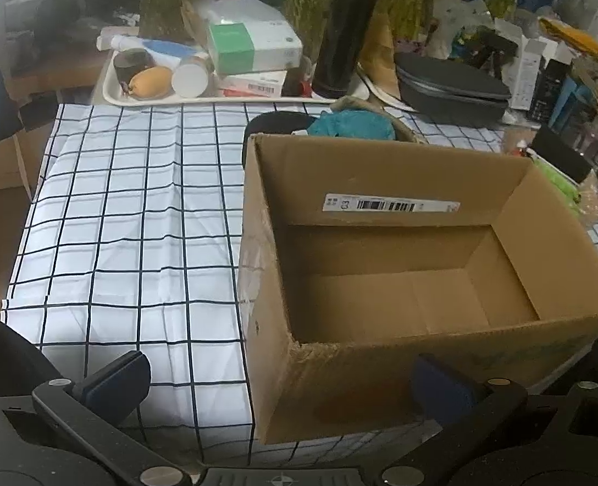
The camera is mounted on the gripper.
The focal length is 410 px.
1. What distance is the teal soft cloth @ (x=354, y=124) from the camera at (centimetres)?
I'd estimate 44.1 centimetres.
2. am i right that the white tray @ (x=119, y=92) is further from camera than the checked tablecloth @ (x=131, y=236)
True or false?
true
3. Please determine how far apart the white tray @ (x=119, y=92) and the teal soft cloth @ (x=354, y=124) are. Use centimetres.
About 36.7 centimetres.
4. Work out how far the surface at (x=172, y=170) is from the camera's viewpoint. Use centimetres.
Close to 47.0 centimetres.
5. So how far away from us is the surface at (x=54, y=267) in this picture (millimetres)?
About 358 millimetres from the camera.
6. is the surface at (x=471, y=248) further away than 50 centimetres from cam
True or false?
false
